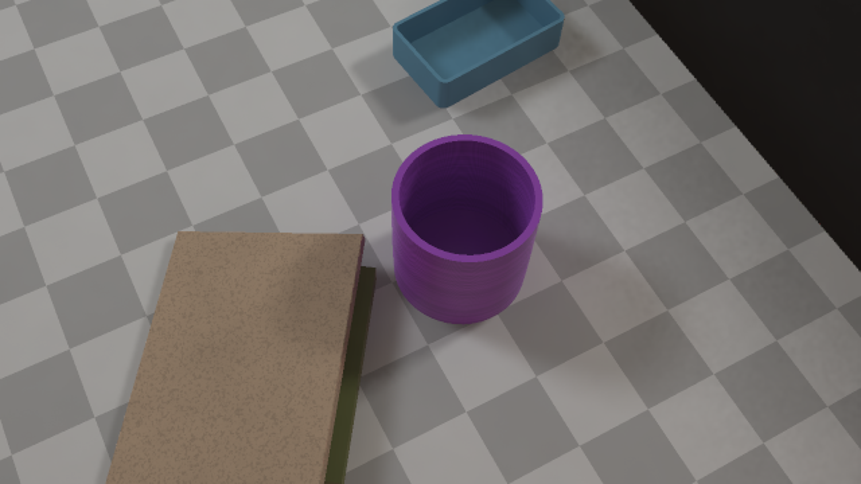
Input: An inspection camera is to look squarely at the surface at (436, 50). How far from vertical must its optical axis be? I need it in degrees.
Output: 0
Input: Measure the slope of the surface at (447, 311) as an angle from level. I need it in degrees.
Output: 89
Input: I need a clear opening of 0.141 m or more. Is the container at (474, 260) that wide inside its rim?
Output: no
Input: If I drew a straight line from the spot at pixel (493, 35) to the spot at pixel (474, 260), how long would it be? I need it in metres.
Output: 0.230
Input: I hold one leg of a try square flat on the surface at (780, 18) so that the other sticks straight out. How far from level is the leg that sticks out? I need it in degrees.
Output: 0
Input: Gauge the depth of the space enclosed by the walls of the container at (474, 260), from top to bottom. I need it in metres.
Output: 0.069
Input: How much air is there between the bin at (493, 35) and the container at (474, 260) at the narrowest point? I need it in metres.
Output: 0.077
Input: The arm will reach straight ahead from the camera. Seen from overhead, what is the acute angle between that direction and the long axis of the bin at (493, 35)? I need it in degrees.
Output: 52
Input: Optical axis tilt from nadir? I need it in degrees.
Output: 30
